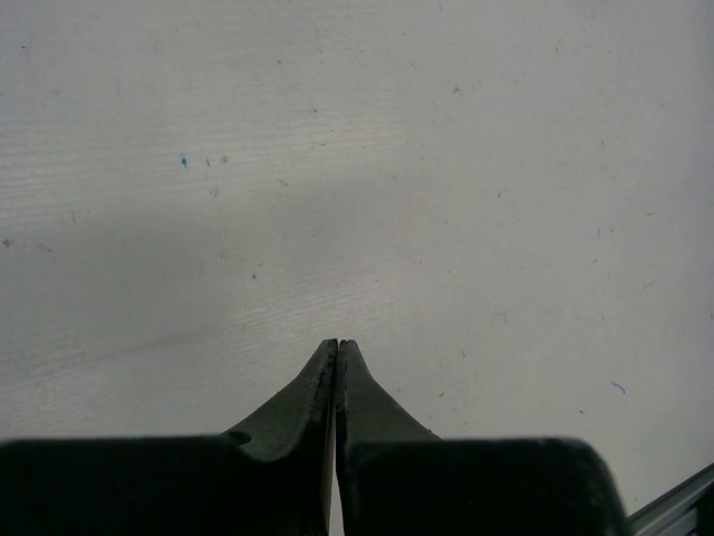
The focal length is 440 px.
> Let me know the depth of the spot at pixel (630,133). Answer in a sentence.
Seen from the camera, the spot at pixel (630,133) lies at a depth of 32.4cm.
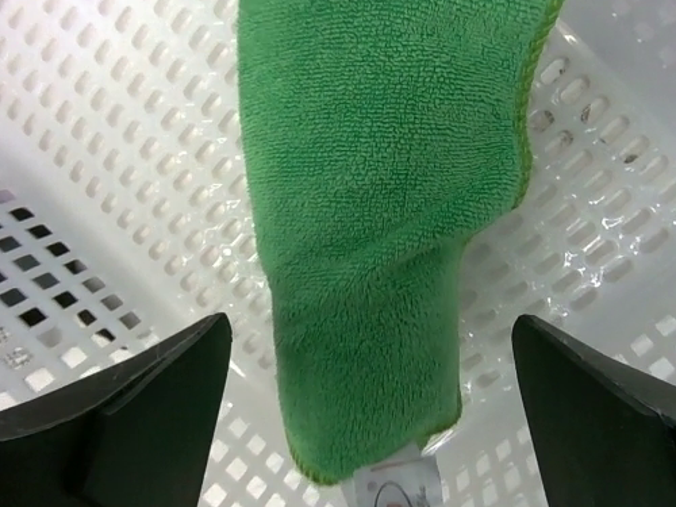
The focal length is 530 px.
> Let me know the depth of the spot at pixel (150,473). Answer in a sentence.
Seen from the camera, the spot at pixel (150,473) lies at a depth of 9.9cm.
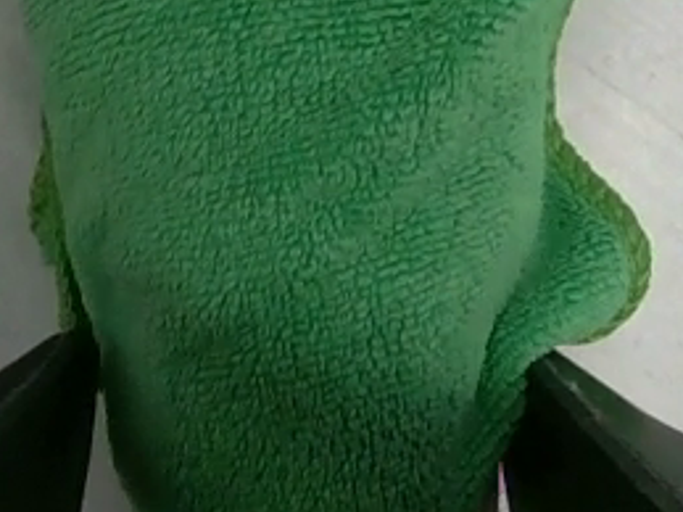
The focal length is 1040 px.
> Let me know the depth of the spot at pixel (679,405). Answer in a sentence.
Seen from the camera, the spot at pixel (679,405) lies at a depth of 19.1cm.
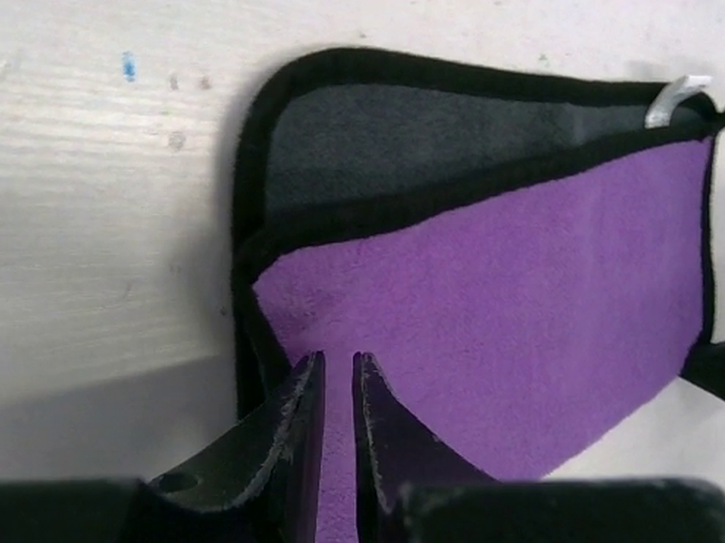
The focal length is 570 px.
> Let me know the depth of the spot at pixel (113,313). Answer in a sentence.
Seen from the camera, the spot at pixel (113,313) lies at a depth of 13.5cm.
